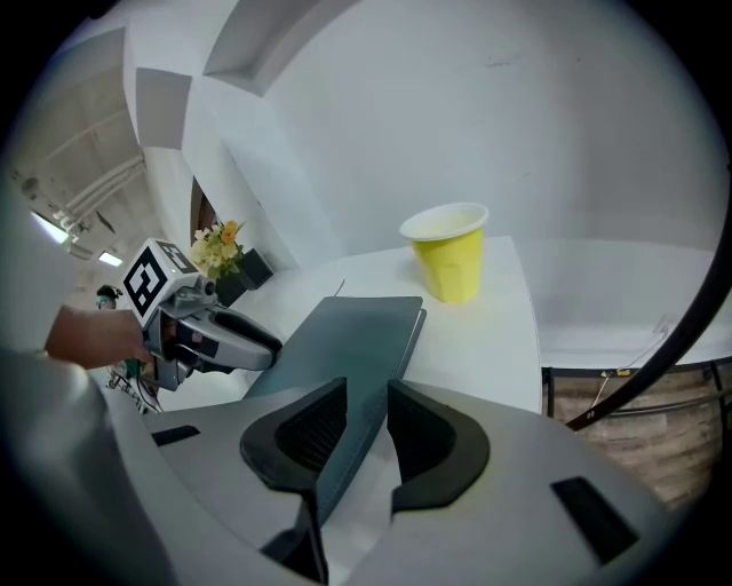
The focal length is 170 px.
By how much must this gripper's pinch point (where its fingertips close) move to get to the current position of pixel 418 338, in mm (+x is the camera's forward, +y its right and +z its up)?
(32, 50, 17)

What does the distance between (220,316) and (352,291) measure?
0.180 metres

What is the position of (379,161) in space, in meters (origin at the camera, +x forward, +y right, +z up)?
(0.363, 0.030, 0.328)

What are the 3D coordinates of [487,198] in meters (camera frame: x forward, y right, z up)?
(0.306, 0.268, 0.213)

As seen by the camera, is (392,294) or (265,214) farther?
(265,214)

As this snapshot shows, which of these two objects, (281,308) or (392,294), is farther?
(281,308)

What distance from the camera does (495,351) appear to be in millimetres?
101

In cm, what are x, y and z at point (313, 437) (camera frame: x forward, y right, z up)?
(6.6, -2.5, -6.8)

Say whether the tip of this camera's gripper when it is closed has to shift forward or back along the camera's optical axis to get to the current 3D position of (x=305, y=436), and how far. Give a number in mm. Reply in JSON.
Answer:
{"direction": "back", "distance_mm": 46}

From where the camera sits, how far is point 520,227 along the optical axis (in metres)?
0.303

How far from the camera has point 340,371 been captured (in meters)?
0.131

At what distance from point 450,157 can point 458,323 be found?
366 millimetres

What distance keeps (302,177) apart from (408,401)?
2.022 feet

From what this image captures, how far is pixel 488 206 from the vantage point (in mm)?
316

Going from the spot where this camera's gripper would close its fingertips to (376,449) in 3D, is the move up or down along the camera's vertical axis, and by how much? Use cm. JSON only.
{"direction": "down", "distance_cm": 4.6}

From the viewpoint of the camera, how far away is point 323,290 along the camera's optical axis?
28.9 centimetres

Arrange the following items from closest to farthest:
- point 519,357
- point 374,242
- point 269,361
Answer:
1. point 519,357
2. point 269,361
3. point 374,242

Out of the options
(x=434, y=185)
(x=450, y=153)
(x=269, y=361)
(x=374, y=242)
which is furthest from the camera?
(x=374, y=242)

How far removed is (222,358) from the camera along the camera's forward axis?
135 mm

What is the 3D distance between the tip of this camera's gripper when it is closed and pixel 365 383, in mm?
18

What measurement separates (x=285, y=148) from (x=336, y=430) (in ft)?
2.176

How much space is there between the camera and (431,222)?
0.153m

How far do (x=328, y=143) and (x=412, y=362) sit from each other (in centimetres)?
54.3

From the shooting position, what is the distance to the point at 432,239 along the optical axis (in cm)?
11.0

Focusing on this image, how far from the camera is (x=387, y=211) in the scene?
0.451 metres

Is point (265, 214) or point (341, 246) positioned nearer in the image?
point (265, 214)

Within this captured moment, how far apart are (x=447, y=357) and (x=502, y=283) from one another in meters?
0.096
